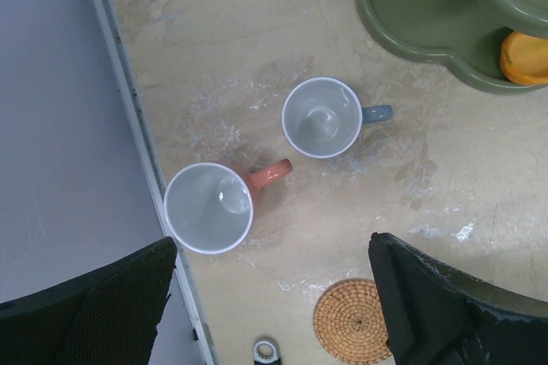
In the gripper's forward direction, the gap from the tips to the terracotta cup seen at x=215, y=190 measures 6.6 in.
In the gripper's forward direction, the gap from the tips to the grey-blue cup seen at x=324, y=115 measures 8.4 in.
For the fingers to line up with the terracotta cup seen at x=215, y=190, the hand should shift 3.3 in left.
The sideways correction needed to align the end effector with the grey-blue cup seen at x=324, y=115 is 1.6 in right.
